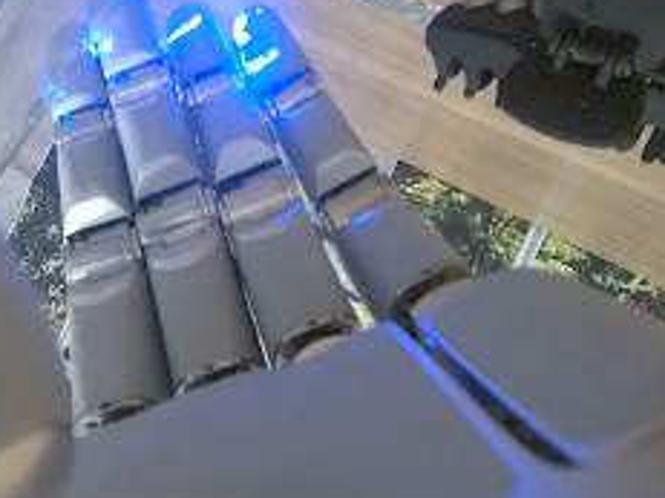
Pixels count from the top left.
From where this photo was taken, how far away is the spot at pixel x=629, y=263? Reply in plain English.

I'd say 46.5 cm.

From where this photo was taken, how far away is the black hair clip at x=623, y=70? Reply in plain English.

I'd say 19.2 cm.

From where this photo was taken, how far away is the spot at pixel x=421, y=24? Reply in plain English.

I'd say 28.3 cm.

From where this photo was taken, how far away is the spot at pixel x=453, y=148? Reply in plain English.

I'd say 43.2 cm.

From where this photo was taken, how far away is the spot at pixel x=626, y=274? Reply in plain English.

I'd say 48.8 cm.

